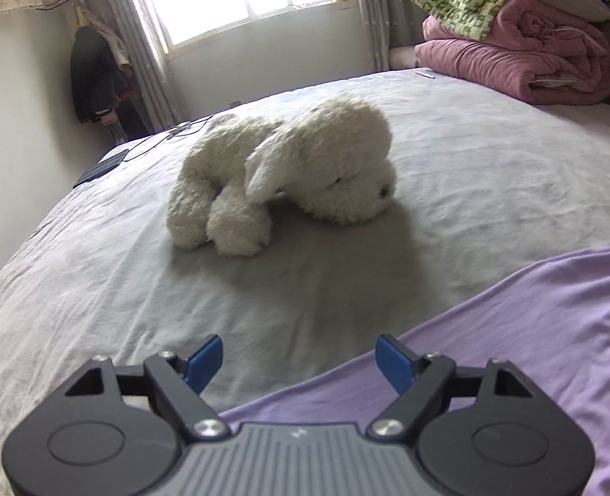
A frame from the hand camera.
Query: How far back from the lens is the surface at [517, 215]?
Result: Depth: 9.8 inches.
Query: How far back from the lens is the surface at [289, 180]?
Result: Depth: 10.3 inches.
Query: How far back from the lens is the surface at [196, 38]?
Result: Depth: 69.0 inches.
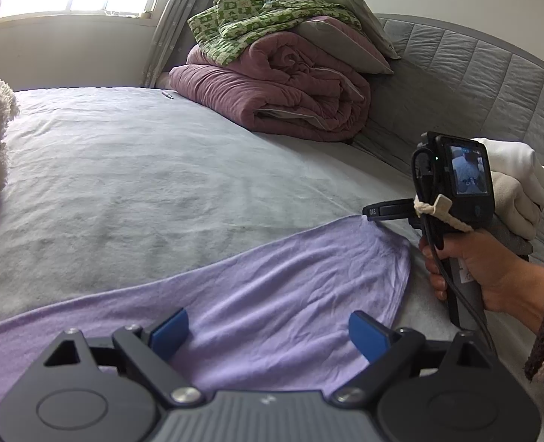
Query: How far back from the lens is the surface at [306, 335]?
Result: Depth: 6.4 inches.
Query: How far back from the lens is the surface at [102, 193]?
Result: Depth: 9.1 inches.
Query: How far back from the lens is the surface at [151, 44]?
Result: Depth: 62.2 inches.
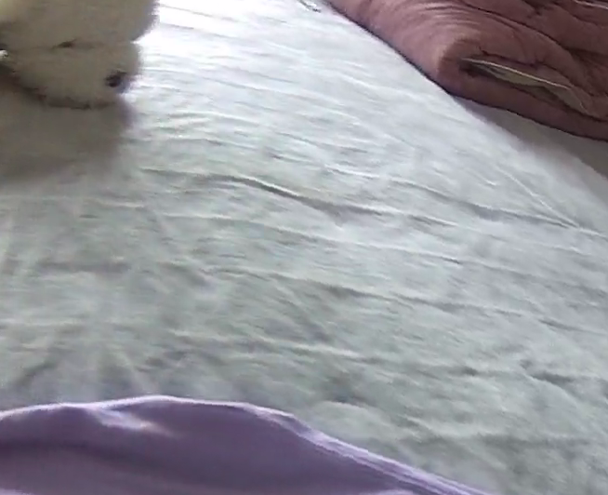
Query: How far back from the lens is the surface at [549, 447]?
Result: Depth: 12.5 inches.
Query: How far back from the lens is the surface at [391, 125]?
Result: Depth: 28.8 inches.
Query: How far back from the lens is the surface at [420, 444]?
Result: Depth: 11.4 inches.
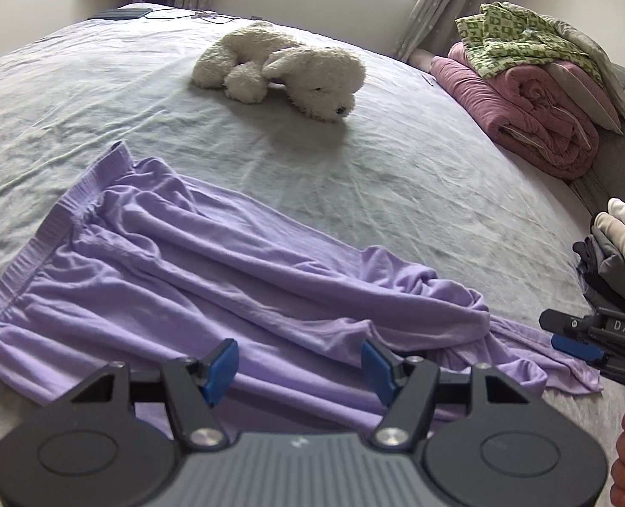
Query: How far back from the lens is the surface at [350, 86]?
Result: Depth: 17.2 inches.
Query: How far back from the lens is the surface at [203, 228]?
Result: Depth: 9.1 inches.
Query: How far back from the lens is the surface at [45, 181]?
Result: Depth: 8.6 inches.
